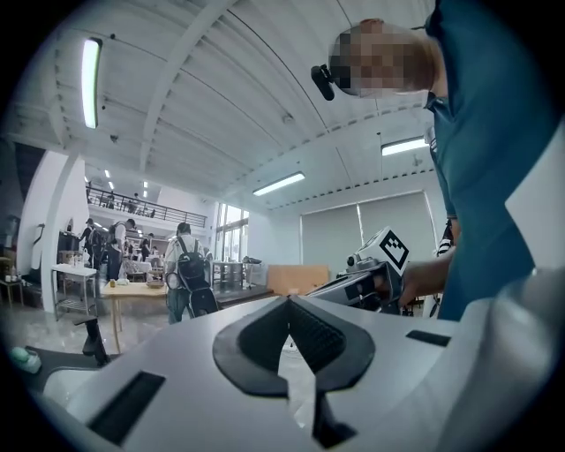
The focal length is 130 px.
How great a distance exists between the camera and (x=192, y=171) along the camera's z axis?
2.290 meters

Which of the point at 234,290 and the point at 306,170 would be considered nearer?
the point at 306,170

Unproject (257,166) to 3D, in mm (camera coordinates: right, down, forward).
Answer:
(-518, -1176, 2338)

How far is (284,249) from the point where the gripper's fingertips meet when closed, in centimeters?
406.9

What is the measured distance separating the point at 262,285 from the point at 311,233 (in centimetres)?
229.7

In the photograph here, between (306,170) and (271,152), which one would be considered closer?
(271,152)

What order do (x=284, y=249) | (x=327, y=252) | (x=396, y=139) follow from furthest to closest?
(x=284, y=249)
(x=327, y=252)
(x=396, y=139)

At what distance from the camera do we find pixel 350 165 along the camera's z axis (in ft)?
7.459

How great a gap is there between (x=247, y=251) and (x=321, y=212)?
10.201 ft

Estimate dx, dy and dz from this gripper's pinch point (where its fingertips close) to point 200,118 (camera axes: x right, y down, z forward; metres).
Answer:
(-1.089, -1.474, 1.143)

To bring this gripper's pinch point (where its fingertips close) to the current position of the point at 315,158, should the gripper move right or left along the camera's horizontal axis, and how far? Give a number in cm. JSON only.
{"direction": "right", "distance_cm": 52.6}

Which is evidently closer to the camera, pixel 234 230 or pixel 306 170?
pixel 306 170

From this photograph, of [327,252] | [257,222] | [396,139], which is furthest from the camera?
[257,222]

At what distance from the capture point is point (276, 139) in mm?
1750

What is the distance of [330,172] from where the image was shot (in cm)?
254.2

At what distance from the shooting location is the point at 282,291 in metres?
3.662

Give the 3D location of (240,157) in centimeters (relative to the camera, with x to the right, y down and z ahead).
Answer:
(-76.6, -123.4, 207.9)

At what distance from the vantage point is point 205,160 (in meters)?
2.028

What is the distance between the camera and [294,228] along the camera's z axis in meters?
4.064

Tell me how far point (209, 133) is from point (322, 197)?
3.045m

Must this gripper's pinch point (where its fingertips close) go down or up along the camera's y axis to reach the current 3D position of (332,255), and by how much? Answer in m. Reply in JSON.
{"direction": "down", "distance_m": 0.652}

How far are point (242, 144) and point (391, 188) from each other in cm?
331.4

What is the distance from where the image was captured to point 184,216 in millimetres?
6226

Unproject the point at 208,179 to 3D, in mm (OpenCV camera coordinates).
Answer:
(-1688, -1096, 2626)

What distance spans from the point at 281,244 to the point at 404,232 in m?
3.396

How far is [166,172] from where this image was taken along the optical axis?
208.4cm

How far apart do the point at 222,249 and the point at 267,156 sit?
4.887m
